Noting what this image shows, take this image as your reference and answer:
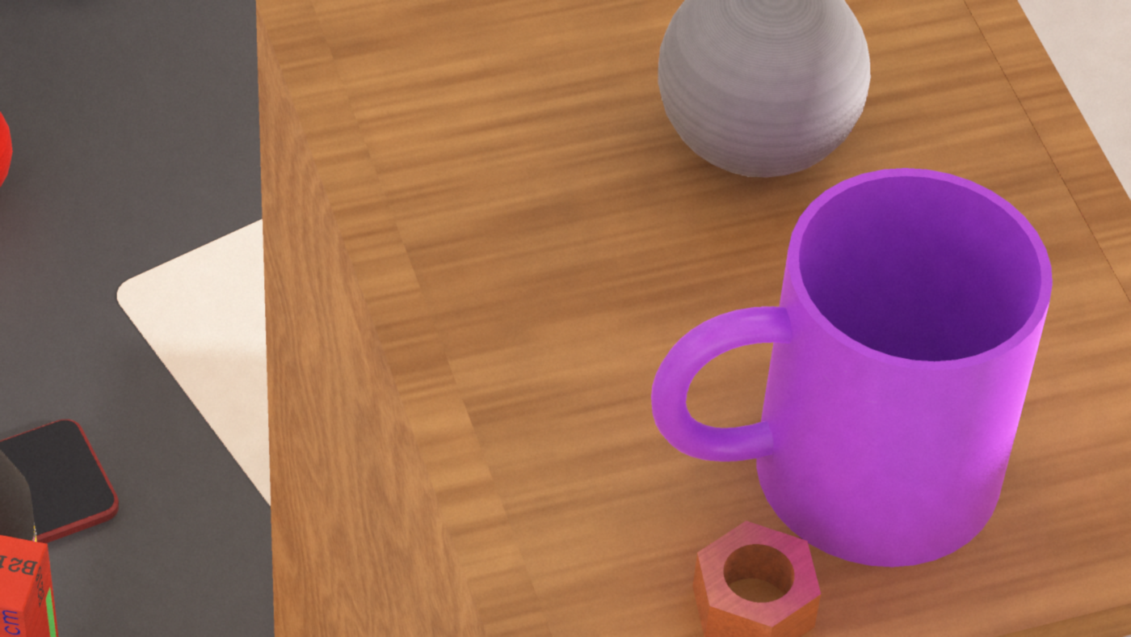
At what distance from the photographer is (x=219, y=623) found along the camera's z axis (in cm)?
168.7

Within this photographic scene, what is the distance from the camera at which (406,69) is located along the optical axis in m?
1.070

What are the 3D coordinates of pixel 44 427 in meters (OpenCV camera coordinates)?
(-0.279, 0.058, 1.752)

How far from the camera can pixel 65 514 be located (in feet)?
5.630

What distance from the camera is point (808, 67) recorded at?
100.0 cm

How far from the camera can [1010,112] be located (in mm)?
1071

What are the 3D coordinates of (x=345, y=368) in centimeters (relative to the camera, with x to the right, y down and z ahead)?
(-7.2, 1.6, 106.6)

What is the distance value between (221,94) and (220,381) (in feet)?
0.709

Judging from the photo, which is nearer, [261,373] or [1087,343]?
[1087,343]

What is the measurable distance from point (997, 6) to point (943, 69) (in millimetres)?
36

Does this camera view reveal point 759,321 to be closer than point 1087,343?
Yes

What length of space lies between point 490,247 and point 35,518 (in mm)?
747

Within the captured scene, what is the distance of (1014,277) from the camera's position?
931mm

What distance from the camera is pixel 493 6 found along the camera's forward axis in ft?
3.577

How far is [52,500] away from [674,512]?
81.9cm

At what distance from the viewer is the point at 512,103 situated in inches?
41.82

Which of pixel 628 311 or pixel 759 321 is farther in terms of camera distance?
pixel 628 311
